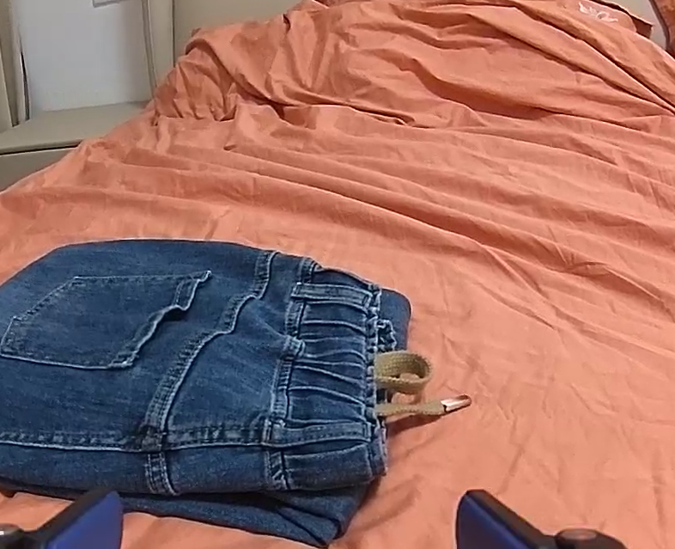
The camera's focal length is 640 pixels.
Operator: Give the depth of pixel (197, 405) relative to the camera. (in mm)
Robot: 328
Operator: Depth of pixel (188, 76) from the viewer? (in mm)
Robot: 1164
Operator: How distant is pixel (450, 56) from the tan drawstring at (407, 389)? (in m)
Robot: 0.783
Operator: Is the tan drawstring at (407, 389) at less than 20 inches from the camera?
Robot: Yes
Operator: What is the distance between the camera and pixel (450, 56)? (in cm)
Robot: 101.3
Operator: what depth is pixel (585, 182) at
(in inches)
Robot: 28.4
